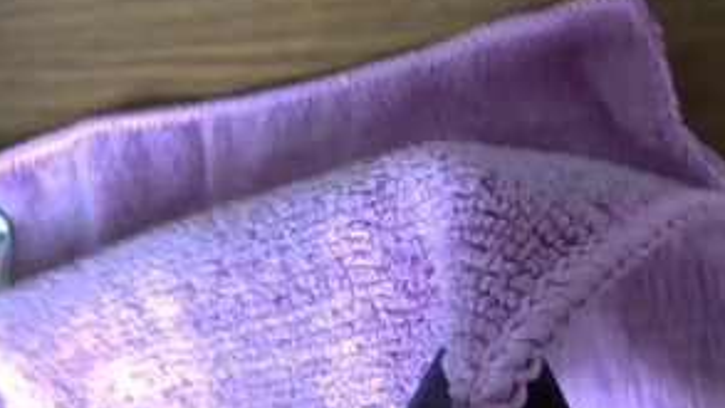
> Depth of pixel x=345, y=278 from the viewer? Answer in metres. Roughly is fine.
Roughly 0.16 m
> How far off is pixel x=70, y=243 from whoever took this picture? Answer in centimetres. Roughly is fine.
Roughly 26 cm
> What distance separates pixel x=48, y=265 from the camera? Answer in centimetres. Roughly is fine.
Roughly 27 cm
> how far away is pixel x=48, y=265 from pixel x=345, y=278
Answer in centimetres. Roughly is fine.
Roughly 14 cm
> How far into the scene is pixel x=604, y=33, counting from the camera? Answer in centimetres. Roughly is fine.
Roughly 16 cm
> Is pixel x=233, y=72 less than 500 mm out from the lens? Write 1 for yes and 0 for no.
1
